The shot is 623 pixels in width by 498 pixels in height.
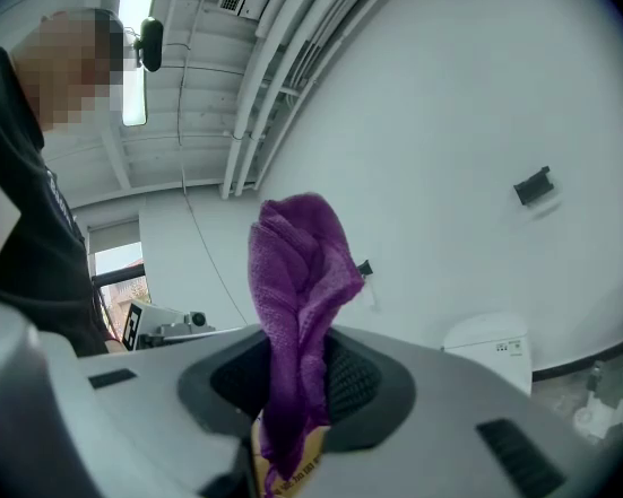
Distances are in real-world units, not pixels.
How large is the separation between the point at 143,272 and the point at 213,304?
0.943 meters

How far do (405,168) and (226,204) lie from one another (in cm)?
199.4

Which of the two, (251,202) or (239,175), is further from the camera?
(251,202)

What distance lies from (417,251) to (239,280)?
5.538ft

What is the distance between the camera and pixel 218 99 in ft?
3.691

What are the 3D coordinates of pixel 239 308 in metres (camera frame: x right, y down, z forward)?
(-0.761, 0.647, 1.667)

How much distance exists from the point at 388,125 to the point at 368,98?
9.98 inches

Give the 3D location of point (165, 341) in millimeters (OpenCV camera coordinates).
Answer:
(-132, 88, 114)

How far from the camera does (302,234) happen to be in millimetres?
107

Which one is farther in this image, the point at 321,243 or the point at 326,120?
the point at 326,120

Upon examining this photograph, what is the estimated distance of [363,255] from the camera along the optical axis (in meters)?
1.231

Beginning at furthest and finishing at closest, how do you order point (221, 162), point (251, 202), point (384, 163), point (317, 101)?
point (251, 202)
point (221, 162)
point (317, 101)
point (384, 163)

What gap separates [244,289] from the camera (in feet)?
5.801

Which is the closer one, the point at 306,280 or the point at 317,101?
the point at 306,280

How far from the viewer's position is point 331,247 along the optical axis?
0.108m

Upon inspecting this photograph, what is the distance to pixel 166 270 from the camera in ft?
4.600

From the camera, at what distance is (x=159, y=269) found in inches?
53.81

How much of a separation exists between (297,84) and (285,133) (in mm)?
521

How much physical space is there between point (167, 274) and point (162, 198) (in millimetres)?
980

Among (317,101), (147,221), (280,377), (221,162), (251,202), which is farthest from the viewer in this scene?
(251,202)

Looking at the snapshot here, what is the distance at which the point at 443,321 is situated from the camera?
868 millimetres

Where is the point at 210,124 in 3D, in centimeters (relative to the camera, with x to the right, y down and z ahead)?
(-100.0, -126.4, 130.4)

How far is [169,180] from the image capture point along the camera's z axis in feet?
4.997
